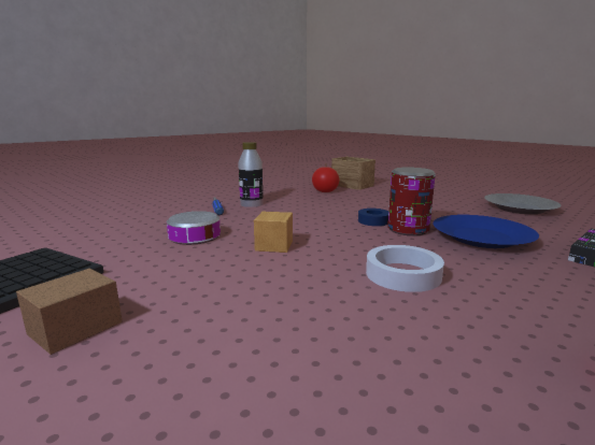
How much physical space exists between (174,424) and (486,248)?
50.9cm

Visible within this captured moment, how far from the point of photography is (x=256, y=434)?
0.834 feet

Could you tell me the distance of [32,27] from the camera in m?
2.205

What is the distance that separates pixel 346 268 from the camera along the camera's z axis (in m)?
0.514

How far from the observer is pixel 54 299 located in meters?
0.342

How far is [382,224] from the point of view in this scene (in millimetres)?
697

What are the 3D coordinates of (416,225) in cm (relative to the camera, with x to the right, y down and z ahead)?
(20.5, 0.5, 63.2)

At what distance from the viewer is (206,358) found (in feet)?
1.091

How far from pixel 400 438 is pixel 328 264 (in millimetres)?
291

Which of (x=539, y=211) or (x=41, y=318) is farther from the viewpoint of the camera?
(x=539, y=211)

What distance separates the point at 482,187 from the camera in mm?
1039

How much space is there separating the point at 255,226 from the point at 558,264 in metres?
0.443

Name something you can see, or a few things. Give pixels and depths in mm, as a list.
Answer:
- can [411,201]: 621 mm
- box [69,309]: 347 mm
- plate [485,230]: 656 mm

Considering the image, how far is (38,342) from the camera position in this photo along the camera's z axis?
1.162ft

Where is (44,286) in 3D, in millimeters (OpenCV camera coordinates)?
(-239, 61, 366)

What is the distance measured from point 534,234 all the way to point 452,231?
125mm
